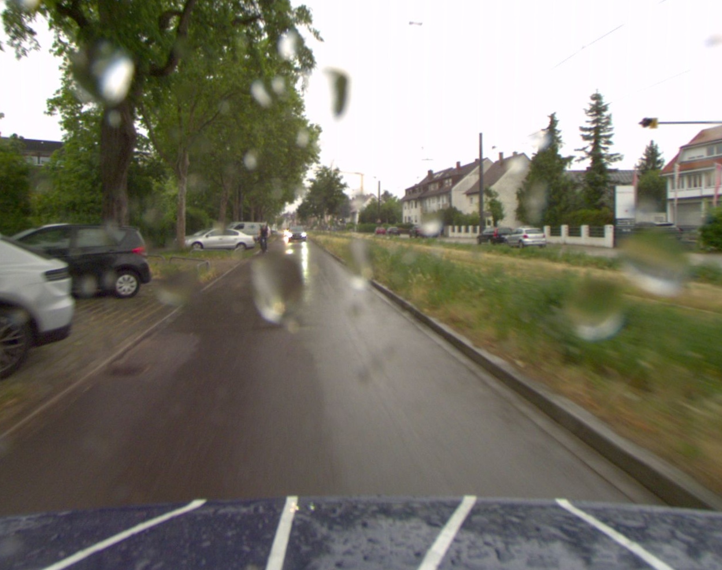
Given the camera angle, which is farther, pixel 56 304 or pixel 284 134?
pixel 284 134

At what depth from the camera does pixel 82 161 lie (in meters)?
24.8

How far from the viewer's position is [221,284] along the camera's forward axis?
1519cm

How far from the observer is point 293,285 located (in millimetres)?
14602

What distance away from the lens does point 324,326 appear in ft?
29.6

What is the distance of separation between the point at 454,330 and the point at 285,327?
279 cm

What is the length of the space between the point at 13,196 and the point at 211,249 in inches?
527

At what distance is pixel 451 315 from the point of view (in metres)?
9.37

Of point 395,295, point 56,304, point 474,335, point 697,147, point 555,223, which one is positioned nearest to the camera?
point 56,304

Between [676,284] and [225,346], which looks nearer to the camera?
[225,346]

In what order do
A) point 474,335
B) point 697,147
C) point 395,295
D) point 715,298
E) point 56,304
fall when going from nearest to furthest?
point 56,304 → point 474,335 → point 395,295 → point 715,298 → point 697,147

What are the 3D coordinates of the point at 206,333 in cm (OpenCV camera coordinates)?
(-256, 78, 838)

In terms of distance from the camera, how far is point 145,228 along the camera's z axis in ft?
98.5

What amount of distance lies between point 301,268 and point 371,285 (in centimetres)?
678

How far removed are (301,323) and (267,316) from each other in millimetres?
860

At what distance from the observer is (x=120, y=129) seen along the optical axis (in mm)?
12199

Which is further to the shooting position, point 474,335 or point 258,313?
point 258,313

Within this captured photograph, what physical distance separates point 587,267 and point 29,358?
750 inches

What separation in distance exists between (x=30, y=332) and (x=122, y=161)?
9.06 m

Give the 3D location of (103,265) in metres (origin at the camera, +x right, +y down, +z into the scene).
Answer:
(-5.37, -0.39, 10.26)

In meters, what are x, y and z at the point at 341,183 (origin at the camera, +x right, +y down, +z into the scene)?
(-1.88, -8.16, 41.81)

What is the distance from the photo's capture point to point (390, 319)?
31.6 feet

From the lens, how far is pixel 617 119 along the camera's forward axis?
41253mm
